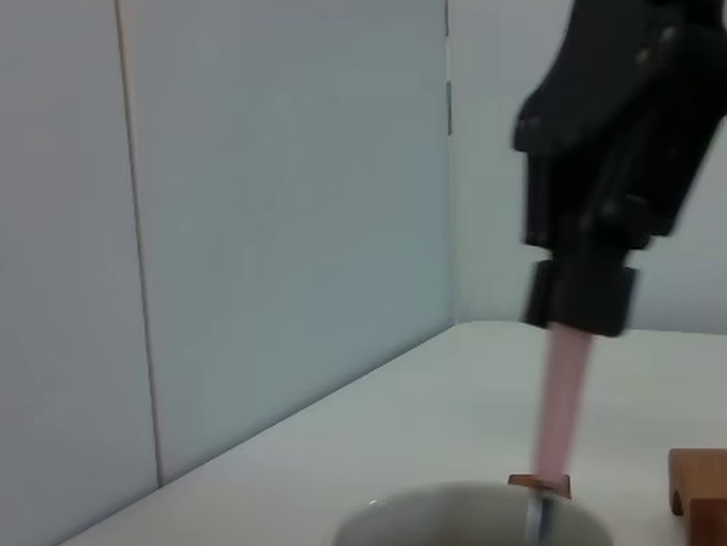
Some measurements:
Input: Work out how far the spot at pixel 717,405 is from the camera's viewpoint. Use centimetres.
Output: 65.9
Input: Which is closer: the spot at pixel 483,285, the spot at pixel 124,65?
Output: spot at pixel 124,65
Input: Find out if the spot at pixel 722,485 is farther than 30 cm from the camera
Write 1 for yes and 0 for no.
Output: 1
